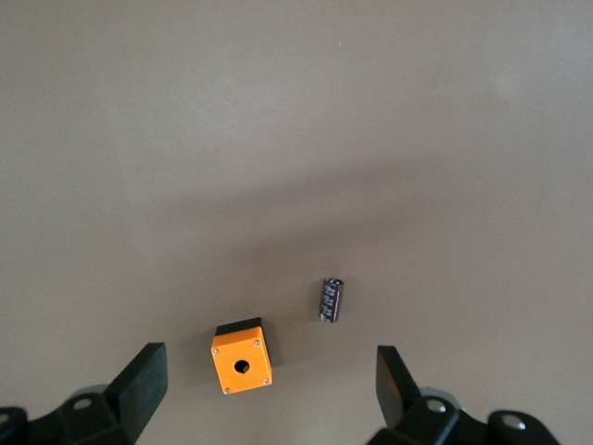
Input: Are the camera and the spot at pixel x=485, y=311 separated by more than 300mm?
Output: yes
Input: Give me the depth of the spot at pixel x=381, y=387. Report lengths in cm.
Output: roughly 14.0cm
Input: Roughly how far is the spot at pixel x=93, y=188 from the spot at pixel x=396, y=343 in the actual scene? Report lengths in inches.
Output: roughly 20.5in
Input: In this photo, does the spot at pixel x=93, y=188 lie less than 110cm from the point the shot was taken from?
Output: yes
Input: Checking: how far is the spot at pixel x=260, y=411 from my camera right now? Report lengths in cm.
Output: roughly 59.6cm
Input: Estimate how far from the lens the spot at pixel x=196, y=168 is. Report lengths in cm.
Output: roughly 50.1cm
